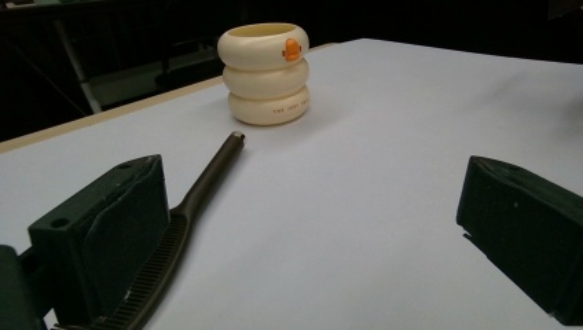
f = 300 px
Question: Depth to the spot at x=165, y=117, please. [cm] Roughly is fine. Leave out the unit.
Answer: 39

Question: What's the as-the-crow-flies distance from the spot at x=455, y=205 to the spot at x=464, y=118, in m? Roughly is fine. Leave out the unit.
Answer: 0.16

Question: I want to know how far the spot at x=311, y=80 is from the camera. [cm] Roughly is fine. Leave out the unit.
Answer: 48

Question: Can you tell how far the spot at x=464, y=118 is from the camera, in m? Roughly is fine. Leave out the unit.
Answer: 0.34

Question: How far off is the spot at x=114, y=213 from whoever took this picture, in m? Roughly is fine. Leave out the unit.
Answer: 0.07

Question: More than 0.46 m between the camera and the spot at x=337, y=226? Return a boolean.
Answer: false

